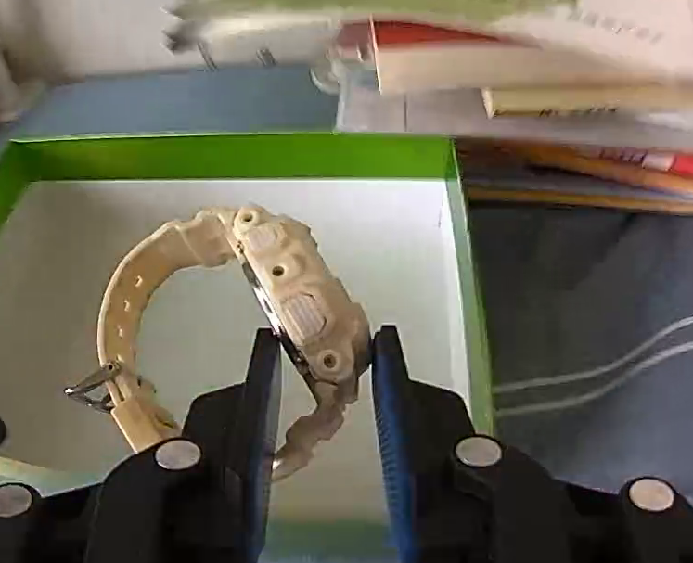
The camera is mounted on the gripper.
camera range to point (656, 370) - 25.7 centimeters
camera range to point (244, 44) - 51.8 centimeters
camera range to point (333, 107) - 45.8 centimeters
